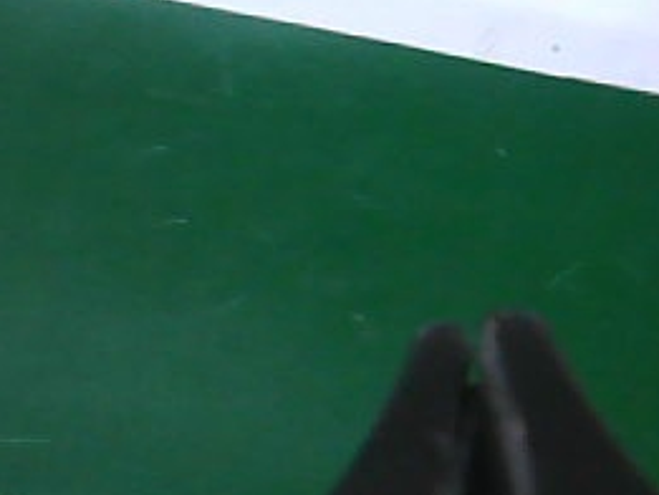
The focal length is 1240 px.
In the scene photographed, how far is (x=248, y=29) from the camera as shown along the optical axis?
36.3 centimetres

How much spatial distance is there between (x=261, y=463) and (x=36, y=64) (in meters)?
0.131

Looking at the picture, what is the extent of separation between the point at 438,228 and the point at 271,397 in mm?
62

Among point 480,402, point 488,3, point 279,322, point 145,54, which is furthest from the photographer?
point 488,3

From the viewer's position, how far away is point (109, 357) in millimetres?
324

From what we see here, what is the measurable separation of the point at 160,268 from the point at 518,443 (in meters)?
0.250

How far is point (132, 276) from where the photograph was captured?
332 mm

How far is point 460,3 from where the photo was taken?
0.452 meters

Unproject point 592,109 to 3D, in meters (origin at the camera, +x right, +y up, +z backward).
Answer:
(0.075, 0.039, -0.351)

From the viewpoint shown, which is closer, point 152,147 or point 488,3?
point 152,147

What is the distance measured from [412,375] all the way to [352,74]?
261 millimetres

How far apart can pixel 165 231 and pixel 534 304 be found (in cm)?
9.9

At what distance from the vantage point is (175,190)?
343 millimetres

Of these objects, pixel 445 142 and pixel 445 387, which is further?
pixel 445 142

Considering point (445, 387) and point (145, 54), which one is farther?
point (145, 54)

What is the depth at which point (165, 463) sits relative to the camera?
312mm

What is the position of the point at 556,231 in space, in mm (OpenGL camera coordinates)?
(62, 4, -336)

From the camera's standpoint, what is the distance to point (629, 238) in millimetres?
335

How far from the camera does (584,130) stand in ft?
1.144

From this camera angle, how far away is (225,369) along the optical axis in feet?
1.056

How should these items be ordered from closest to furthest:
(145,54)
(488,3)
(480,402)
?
(480,402) → (145,54) → (488,3)

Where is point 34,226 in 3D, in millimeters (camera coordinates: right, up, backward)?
(-77, 6, -339)

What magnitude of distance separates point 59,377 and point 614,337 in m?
0.140
